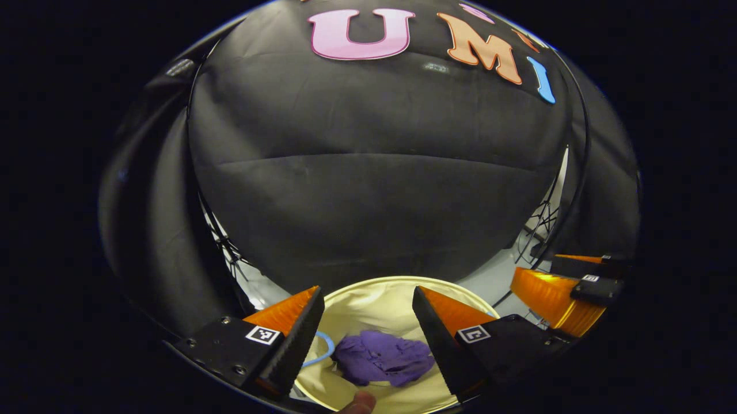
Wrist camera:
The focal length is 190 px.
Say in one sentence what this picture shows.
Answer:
A fisheye view shows a gripper with black and orange fingers over a pale yellow container holding crumpled purple material, with a dark surface and colourful letters beyond.
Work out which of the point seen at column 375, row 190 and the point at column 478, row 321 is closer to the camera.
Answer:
point at column 478, row 321
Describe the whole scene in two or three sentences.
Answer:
Two black and orange gripper fingers with small black-and-white square markers reach in over a pale yellow round container with something purple and crumpled inside. Beyond it is a large dark surface with colourful letters near the top, including a pink U and an orange M. The edges of the wide-angle view fade to black, and a fingertip shows at the bottom.
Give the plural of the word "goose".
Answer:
Geese
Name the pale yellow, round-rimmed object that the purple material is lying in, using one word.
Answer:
Bucket
